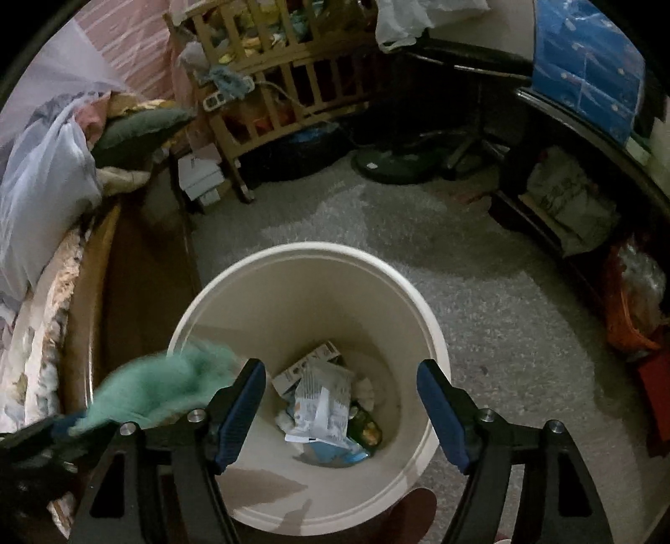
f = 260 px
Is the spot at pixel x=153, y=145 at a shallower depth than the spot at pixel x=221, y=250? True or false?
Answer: True
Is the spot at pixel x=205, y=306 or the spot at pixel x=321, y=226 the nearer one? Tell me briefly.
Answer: the spot at pixel x=205, y=306
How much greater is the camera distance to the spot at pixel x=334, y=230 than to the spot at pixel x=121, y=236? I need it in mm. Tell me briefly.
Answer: Something like 497 mm.
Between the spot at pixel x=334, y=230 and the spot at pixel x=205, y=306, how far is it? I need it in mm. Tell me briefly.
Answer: Around 581 mm, point to point.
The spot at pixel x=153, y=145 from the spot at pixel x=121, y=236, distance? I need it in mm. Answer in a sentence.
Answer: My estimate is 181 mm.
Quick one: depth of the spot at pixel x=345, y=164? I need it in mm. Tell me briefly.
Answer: Approximately 962 mm.
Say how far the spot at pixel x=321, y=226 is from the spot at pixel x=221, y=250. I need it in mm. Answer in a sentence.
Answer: My estimate is 359 mm.
